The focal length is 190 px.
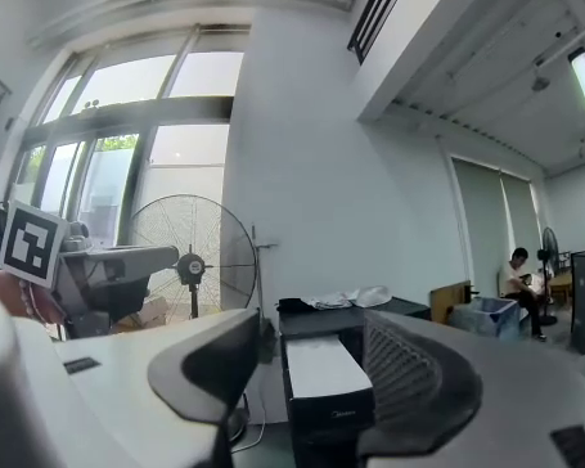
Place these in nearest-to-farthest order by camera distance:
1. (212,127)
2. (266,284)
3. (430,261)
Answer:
(266,284) → (430,261) → (212,127)

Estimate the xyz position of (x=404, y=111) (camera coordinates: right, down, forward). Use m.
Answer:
(1.130, -1.259, 1.577)

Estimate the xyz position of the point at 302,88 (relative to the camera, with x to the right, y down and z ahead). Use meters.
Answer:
(0.069, -1.388, 1.573)

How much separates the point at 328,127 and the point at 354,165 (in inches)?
16.17

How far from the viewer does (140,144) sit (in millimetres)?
1598

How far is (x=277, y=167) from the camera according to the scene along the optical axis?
56.32 inches

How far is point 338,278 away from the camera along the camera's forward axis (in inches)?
54.16

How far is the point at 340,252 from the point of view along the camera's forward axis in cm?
140.2

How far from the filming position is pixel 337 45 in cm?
175.6

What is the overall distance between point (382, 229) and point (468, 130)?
202.4 centimetres

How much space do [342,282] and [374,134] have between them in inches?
54.47

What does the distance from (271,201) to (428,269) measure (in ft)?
4.83

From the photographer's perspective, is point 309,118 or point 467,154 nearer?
point 309,118

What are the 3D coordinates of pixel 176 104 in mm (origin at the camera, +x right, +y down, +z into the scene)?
(-1223, -1286, 1627)

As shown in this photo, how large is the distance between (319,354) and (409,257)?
1.33 meters

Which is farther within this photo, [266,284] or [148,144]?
[148,144]

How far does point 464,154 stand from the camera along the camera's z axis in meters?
1.85

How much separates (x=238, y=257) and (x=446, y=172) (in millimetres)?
2235

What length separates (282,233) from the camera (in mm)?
1369

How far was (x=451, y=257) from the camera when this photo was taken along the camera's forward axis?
1542 millimetres

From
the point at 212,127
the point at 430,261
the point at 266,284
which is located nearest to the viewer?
the point at 266,284

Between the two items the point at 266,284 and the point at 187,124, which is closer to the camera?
the point at 266,284

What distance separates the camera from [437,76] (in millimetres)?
1134
